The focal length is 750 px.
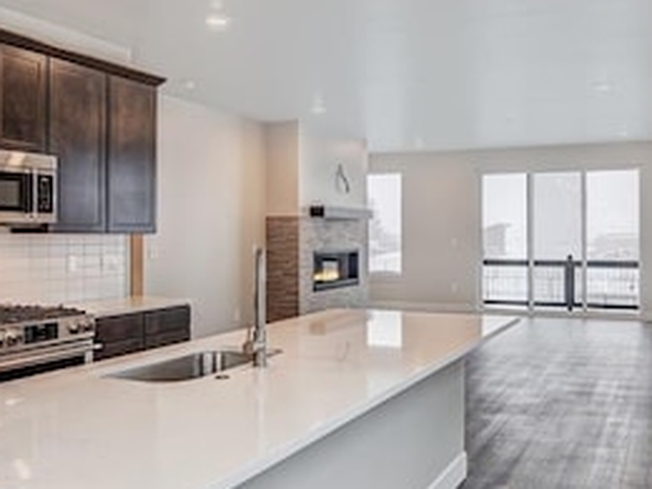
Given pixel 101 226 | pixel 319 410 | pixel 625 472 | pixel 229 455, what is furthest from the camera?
pixel 101 226

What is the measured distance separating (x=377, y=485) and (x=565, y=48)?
3.56 metres

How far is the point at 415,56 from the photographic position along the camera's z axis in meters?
5.44

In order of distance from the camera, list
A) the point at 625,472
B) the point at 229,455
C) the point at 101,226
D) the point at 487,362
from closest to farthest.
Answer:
the point at 229,455
the point at 625,472
the point at 101,226
the point at 487,362

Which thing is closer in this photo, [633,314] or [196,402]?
[196,402]

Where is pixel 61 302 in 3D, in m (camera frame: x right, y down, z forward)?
(-1.74, 0.38, 5.10)

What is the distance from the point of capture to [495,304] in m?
11.7

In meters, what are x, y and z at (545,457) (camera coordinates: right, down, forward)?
(1.30, 1.25, 4.35)

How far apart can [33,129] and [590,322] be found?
27.0ft

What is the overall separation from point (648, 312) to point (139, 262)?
7356mm

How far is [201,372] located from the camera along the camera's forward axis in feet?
9.82

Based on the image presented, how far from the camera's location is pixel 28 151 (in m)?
4.36

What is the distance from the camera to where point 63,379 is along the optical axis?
251cm

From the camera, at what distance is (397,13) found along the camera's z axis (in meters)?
4.39

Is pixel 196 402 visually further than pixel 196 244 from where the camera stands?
No

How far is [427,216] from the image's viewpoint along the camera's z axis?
1194 cm

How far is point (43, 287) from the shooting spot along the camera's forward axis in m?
4.99

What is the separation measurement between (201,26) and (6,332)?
2.23 m

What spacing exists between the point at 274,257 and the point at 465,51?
160 inches

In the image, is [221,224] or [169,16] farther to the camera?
[221,224]

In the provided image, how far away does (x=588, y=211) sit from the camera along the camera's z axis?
10999 millimetres

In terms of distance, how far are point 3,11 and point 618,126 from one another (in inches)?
278

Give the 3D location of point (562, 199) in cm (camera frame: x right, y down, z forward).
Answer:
(362, -69, 1116)
